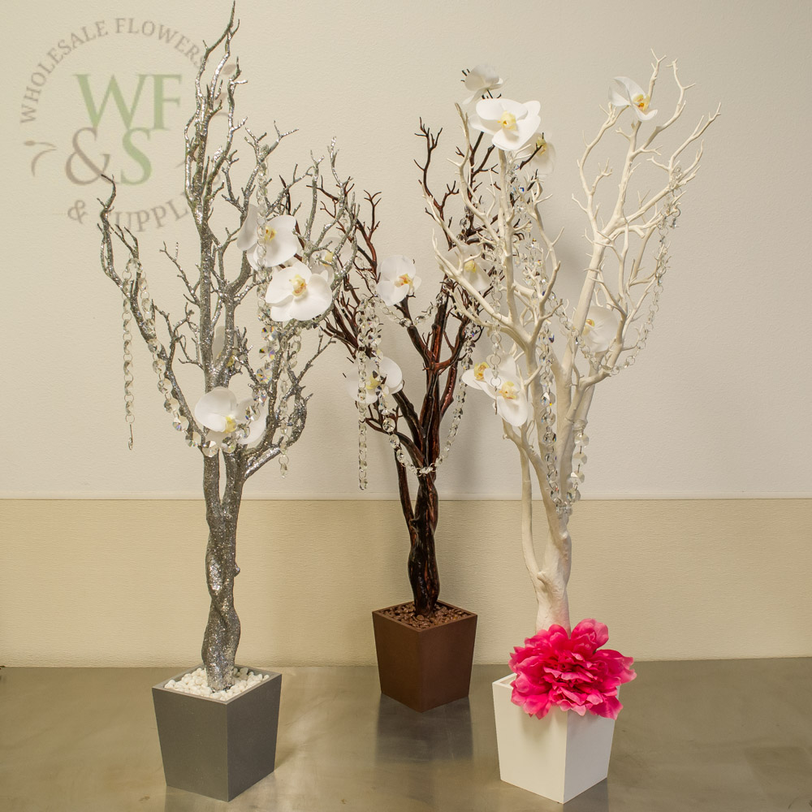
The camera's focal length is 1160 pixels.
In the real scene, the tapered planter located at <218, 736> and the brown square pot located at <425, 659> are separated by 0.34 m, point to point.
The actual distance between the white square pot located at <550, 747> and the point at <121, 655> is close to 0.73 m.
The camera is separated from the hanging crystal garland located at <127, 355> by 1.47 m.
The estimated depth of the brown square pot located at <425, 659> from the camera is 1.61 m.
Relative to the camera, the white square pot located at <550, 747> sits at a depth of 1.40 m.
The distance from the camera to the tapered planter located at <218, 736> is 1.38 m.
